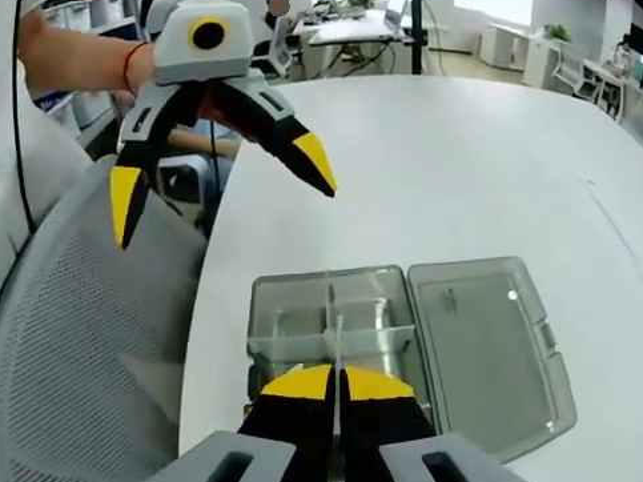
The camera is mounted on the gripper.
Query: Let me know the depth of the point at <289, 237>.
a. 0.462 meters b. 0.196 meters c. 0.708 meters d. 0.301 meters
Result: d. 0.301 meters
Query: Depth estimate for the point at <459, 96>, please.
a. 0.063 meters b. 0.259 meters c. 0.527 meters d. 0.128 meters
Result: c. 0.527 meters
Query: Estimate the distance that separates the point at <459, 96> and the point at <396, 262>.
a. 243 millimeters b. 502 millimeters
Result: b. 502 millimeters
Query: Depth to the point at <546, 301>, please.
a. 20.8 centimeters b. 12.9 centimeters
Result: a. 20.8 centimeters
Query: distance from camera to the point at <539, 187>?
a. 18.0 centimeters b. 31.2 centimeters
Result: b. 31.2 centimeters
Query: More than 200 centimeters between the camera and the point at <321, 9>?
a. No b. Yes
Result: b. Yes
